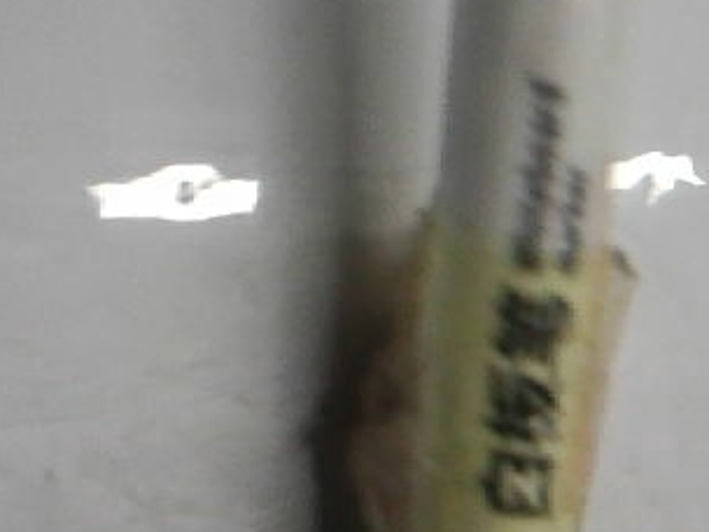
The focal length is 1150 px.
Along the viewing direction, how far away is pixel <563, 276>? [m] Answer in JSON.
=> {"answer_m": 0.086}
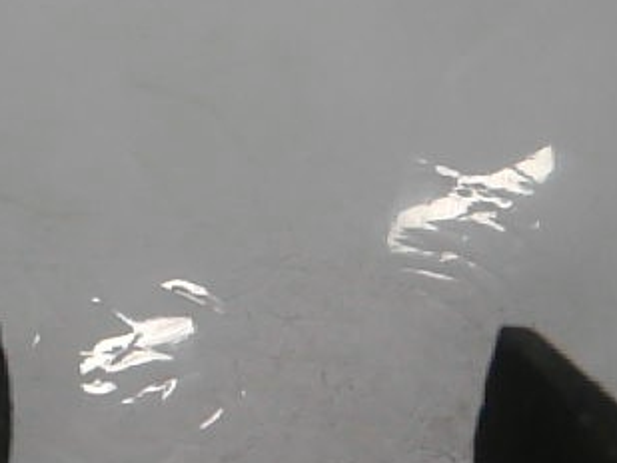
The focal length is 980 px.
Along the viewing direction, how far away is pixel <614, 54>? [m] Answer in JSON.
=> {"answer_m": 0.307}
